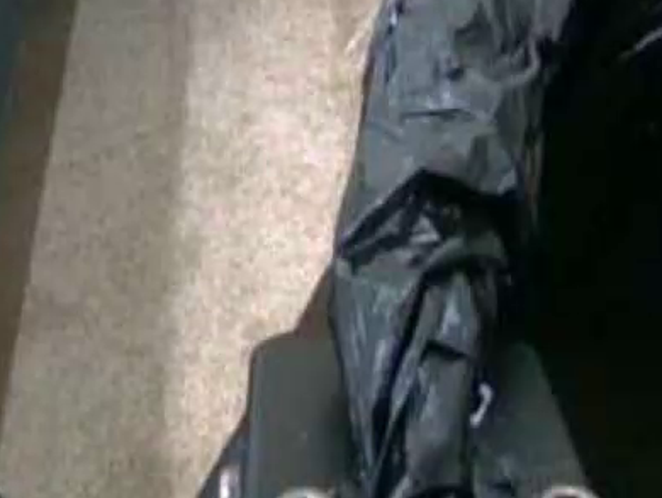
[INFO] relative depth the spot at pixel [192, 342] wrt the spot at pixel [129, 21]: -303 mm
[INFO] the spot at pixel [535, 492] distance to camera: 96 mm
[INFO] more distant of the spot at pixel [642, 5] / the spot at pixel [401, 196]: the spot at pixel [642, 5]
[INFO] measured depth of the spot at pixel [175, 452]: 586 mm
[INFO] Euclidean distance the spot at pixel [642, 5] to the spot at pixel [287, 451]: 107 mm
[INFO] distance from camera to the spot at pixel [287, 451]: 102 mm
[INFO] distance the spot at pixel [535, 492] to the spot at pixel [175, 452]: 516 mm
